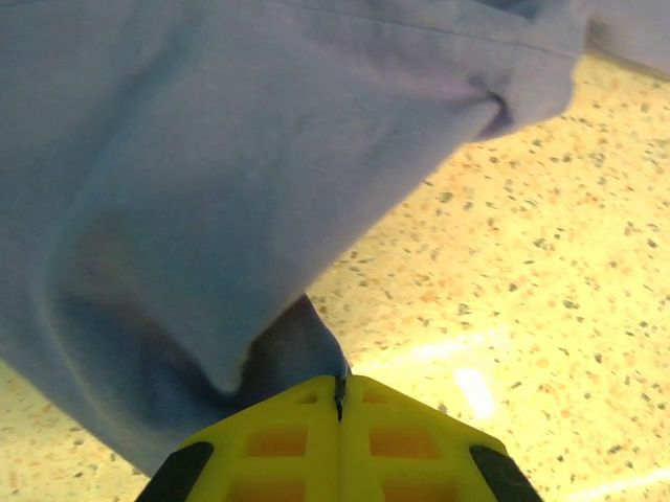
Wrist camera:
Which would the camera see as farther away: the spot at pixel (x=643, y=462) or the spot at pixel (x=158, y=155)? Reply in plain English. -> That would be the spot at pixel (x=643, y=462).
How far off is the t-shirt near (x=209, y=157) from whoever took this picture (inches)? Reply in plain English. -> The camera is 4.7 inches from the t-shirt near (x=209, y=157).
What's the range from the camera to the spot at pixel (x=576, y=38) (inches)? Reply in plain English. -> 5.0 inches, roughly.
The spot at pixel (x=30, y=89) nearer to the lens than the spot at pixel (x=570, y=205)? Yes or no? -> yes
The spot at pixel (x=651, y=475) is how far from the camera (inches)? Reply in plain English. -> 6.2 inches, roughly.
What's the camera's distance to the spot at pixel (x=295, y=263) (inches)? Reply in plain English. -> Roughly 4.9 inches from the viewpoint.
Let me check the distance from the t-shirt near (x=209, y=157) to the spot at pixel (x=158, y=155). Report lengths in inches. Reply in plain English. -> ~0.6 inches
